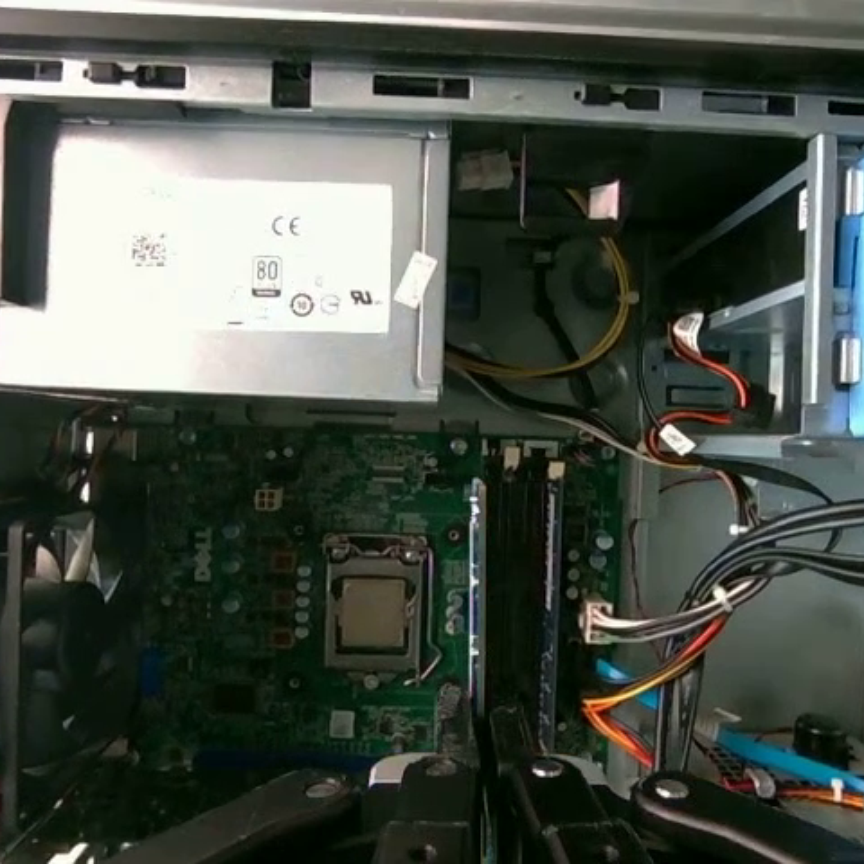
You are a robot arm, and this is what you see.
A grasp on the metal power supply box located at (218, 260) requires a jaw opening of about 7.7 cm.
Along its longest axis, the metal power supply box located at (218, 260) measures 11.8 cm.
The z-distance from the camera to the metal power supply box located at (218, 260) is 20.4 cm.
